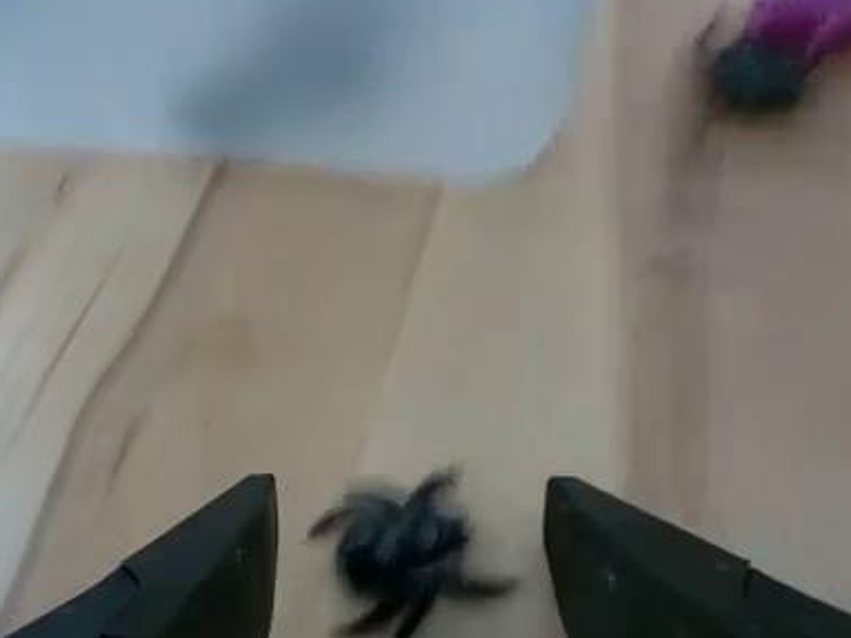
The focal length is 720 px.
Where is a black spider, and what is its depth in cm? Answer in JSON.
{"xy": [403, 541], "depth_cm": 11.5}
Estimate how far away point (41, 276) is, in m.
0.162
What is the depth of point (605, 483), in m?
0.116
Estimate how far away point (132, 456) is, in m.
0.133
